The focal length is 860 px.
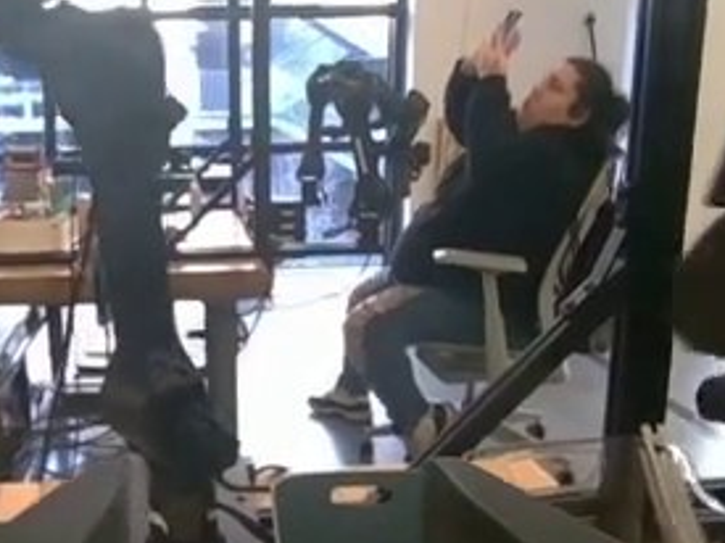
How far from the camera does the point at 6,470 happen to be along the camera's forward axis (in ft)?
6.948

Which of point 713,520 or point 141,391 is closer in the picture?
point 141,391

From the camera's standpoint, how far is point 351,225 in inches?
94.52

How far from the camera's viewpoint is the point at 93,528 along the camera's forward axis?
0.077 m

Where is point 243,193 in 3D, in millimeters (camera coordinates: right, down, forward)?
(-363, -233, 2569)

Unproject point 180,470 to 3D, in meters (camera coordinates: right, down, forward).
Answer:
(-0.140, 0.153, 0.636)

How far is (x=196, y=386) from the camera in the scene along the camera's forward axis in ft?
2.092

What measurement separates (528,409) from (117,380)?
340 millimetres

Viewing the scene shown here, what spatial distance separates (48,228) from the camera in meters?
2.127

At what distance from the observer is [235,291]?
1949mm

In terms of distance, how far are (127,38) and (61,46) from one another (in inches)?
1.76

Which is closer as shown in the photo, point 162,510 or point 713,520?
point 162,510

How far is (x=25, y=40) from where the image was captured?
51.4cm

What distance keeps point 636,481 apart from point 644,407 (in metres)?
0.059

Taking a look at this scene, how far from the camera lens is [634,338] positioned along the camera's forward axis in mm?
697

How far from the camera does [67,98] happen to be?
0.555 m

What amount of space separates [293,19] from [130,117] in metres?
3.900

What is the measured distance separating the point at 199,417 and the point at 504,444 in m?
0.291

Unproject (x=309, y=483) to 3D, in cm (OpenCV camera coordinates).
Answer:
(-4.2, 16.4, 65.3)

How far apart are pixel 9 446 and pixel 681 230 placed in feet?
6.543

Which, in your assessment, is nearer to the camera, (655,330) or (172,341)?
(172,341)
